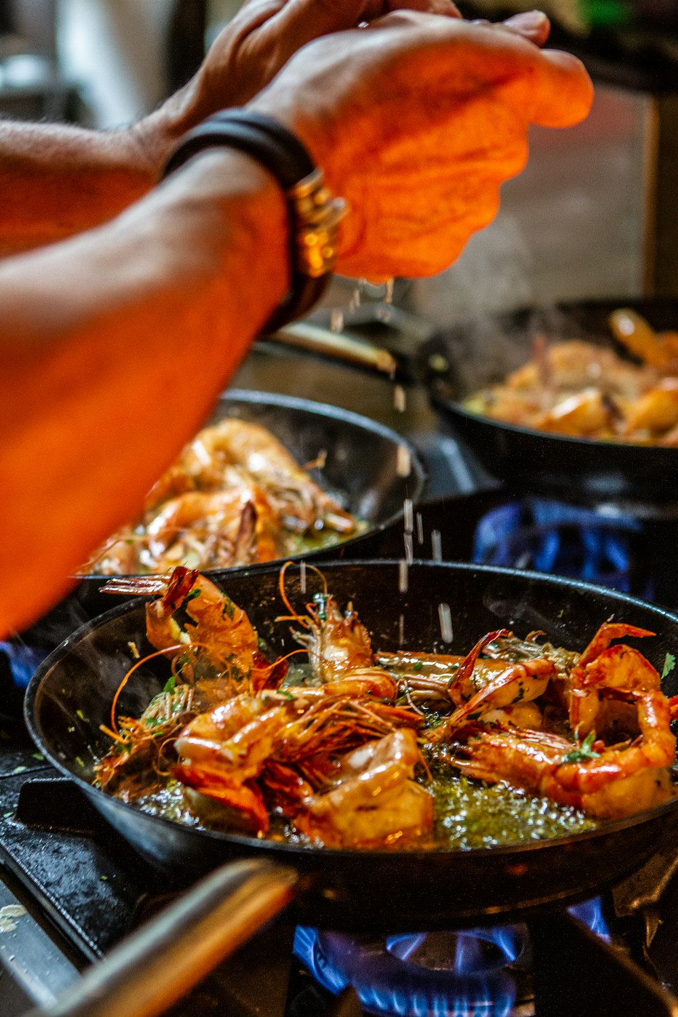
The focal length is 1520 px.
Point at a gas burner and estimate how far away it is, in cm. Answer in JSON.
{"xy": [560, 541], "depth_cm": 88.0}
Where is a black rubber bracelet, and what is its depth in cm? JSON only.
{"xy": [281, 167], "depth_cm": 53.5}
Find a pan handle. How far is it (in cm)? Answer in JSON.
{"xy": [335, 347], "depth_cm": 101.2}
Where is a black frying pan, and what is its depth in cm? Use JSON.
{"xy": [338, 474], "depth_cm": 95.8}
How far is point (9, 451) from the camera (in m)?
0.466
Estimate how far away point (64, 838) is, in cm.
63.2
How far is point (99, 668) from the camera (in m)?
0.653
